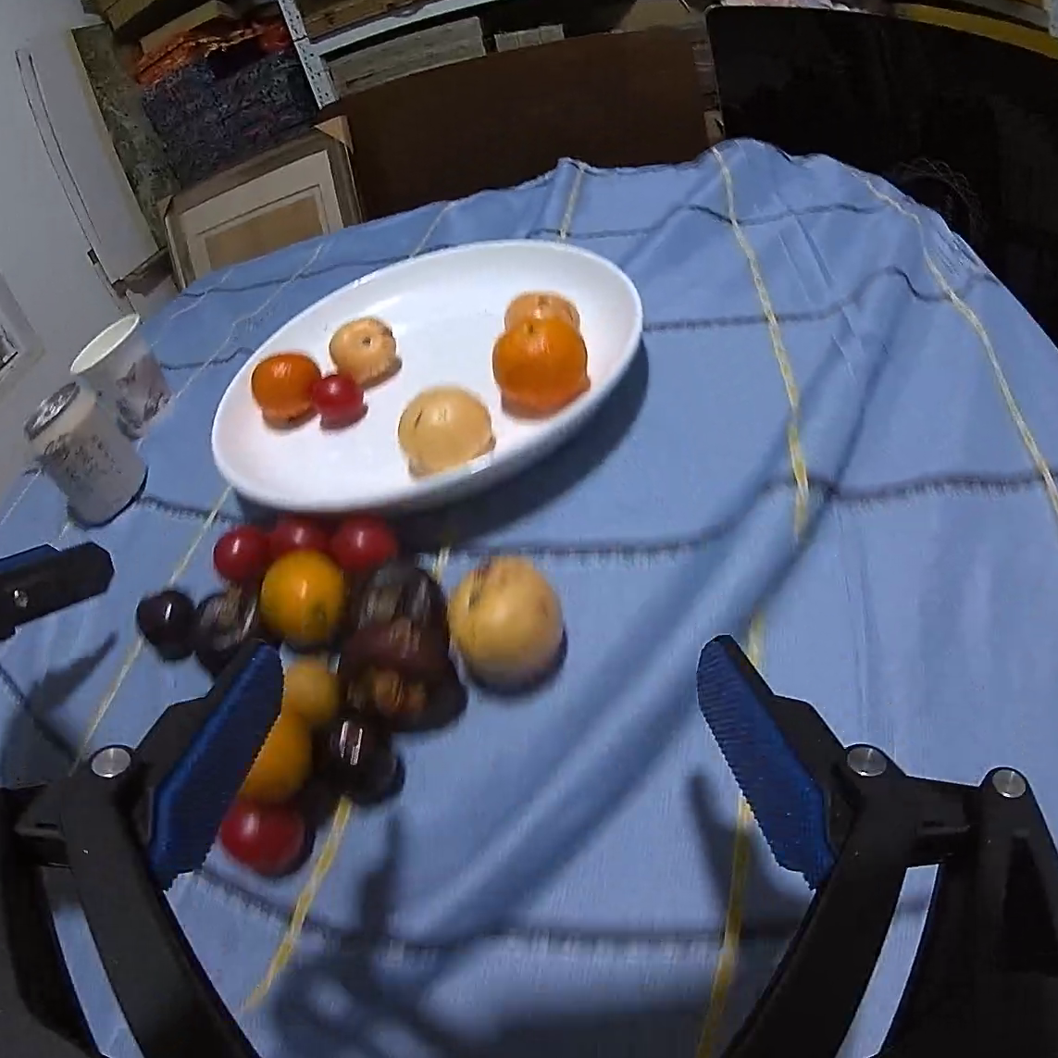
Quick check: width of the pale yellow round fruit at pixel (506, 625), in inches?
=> 1.5 inches
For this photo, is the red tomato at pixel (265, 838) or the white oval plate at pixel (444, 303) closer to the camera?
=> The red tomato
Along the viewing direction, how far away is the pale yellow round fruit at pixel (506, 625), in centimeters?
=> 17.5 centimeters
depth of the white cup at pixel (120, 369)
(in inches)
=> 14.6 inches
